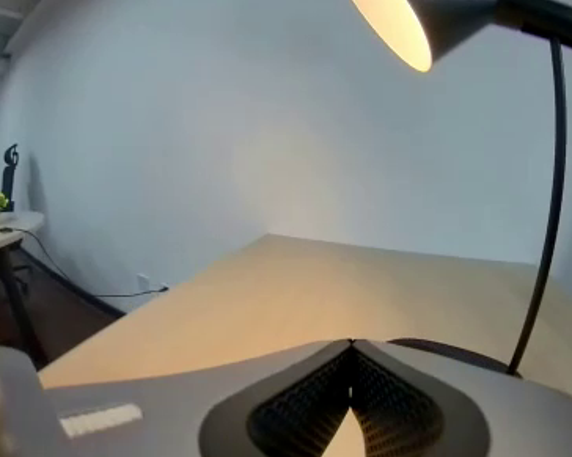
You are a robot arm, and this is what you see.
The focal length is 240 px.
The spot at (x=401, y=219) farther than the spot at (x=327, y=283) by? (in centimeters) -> 16.8 cm
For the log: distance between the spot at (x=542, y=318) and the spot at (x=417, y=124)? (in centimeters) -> 59.6 cm
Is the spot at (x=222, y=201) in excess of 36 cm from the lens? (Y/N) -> Y
